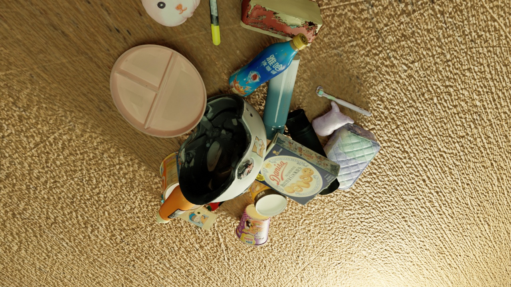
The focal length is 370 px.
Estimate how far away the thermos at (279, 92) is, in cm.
90.7
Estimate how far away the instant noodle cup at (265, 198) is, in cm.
108.2
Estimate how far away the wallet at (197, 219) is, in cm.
114.4
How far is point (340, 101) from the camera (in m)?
0.978
